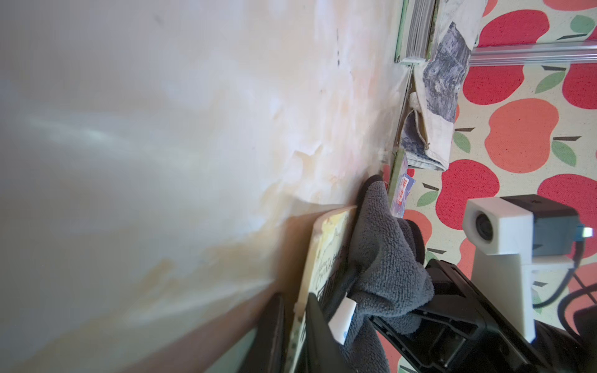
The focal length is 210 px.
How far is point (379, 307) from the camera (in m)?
0.138
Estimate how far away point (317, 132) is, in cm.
9.5
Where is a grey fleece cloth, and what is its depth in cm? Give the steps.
Location: (392, 288)
Edges: (359, 275), (430, 280)
Span in the image = sqrt((430 - 359)^2 + (280 - 275)^2) = 71 px
Physical span ≈ 5.0 cm
Distance from the camera = focal length * physical span / span in the image = 210 * 5.0 / 71 = 14.8 cm
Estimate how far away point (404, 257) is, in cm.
14.3
